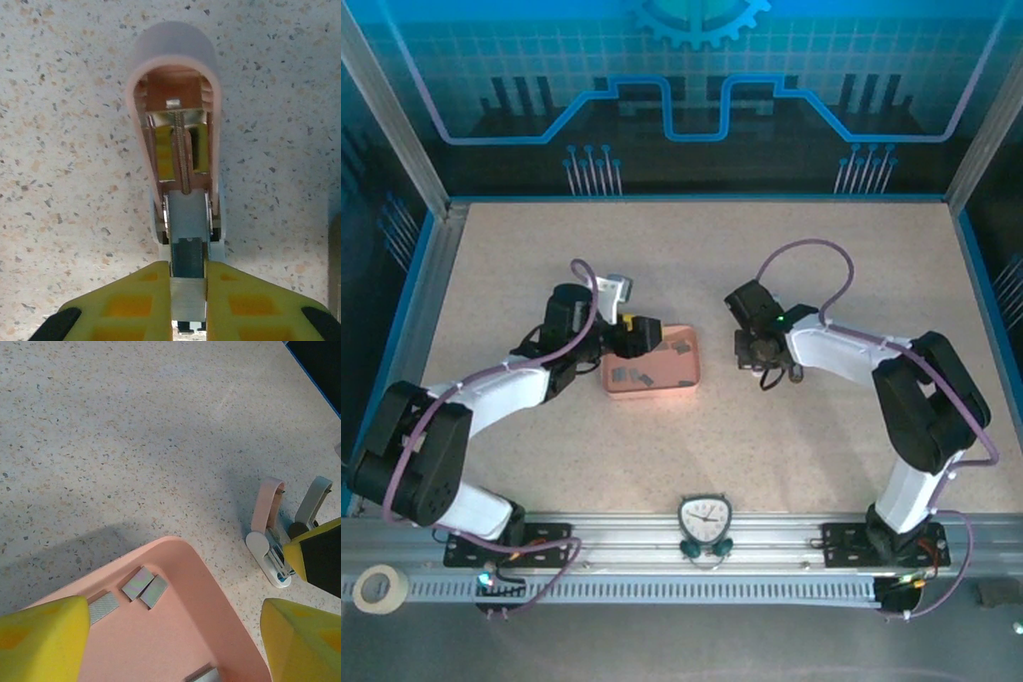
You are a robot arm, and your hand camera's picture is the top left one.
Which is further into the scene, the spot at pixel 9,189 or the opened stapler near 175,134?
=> The spot at pixel 9,189 sits farther back.
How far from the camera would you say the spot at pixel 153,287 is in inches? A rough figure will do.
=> Estimated at 3 inches.
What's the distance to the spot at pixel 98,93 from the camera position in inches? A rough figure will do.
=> 5 inches from the camera.
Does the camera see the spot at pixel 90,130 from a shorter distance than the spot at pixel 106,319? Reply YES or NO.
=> NO
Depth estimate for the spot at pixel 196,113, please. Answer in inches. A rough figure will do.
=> Depth: 3 inches.
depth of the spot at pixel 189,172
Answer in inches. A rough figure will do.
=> It's roughly 4 inches from the lens.
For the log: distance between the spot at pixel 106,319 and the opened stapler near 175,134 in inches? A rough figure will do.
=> It's about 2 inches.
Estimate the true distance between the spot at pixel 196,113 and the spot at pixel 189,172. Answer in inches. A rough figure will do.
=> Approximately 1 inch.
